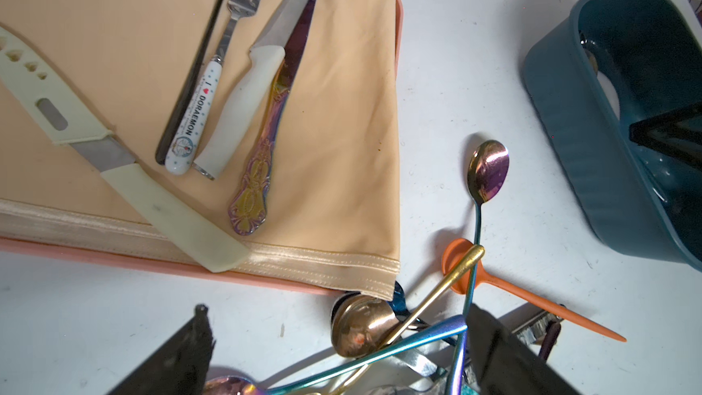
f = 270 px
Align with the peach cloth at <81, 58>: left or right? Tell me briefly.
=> Left, that's it.
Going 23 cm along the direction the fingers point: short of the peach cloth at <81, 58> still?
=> Nope
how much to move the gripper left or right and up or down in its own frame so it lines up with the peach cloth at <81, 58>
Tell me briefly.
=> Shift 18.3 cm left and 6.7 cm up.
